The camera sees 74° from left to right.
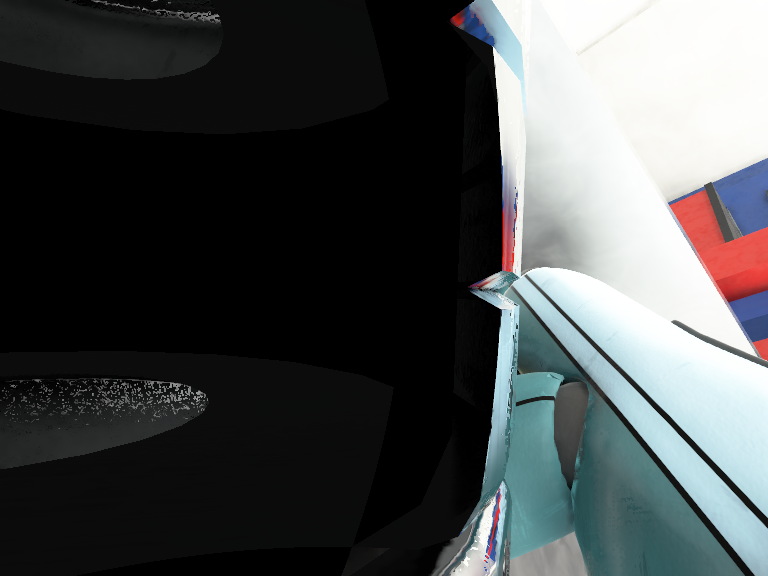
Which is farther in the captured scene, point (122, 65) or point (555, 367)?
point (555, 367)

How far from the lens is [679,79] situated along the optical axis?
3589 millimetres

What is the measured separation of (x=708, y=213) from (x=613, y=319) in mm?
3281

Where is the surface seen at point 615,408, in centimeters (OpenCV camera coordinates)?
(3.1, 1.6, 6.9)

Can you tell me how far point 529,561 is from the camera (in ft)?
2.255

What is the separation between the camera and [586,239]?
2.118ft

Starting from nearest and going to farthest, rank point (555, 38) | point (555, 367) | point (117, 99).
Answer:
point (117, 99) → point (555, 367) → point (555, 38)

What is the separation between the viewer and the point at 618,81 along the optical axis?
3.700m

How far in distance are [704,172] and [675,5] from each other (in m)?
1.266

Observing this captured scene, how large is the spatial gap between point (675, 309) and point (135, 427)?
0.738 metres

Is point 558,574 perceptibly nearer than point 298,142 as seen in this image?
No

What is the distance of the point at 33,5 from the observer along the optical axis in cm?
6.2

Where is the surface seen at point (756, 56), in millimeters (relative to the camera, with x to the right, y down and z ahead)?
(2456, -1526, 3384)

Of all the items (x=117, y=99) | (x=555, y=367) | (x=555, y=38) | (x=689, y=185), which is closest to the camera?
(x=117, y=99)

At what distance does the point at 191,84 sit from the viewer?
48mm

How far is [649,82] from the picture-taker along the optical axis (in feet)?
11.978

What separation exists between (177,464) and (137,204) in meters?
0.048

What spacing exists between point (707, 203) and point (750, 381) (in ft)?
11.080

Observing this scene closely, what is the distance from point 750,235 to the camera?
1.721 m

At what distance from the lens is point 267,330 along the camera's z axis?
0.202ft

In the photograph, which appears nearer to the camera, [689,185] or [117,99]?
[117,99]

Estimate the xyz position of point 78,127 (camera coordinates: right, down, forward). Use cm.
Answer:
(-3.7, -1.9, 6.1)

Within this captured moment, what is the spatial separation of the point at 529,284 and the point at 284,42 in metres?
0.085
